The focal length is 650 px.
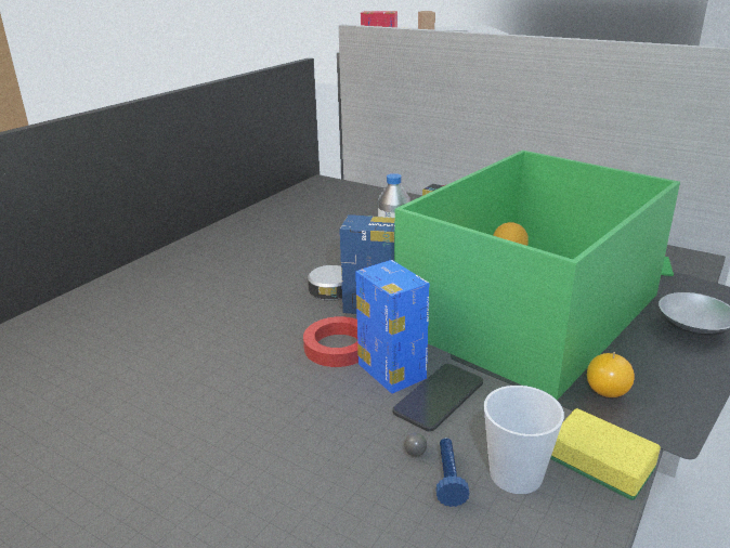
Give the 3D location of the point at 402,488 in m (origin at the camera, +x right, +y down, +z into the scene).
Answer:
(0.045, 0.261, 0.791)

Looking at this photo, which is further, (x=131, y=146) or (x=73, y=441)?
(x=131, y=146)

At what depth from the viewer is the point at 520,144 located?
164.5 cm

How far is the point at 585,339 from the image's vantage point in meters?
0.95

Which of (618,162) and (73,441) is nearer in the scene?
(73,441)

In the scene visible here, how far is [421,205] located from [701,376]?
0.50 m

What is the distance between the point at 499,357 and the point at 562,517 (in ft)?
0.90

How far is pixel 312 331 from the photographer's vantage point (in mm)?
1064

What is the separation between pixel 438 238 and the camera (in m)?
0.97

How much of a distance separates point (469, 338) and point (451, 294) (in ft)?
0.25

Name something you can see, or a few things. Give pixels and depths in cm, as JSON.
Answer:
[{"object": "bowl", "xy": [698, 312], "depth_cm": 112.9}, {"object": "cup", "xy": [520, 451], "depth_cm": 73.7}, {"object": "bolt", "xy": [451, 484], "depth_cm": 74.8}]

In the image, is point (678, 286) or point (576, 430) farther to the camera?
point (678, 286)

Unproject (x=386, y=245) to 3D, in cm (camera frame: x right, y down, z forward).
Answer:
(3.5, -4.8, 108.2)

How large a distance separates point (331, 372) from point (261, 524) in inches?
11.76

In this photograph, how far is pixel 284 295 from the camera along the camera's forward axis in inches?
48.20

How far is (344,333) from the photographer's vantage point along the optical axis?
3.598ft

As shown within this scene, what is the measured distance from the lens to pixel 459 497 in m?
0.76

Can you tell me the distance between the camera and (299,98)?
5.569 ft
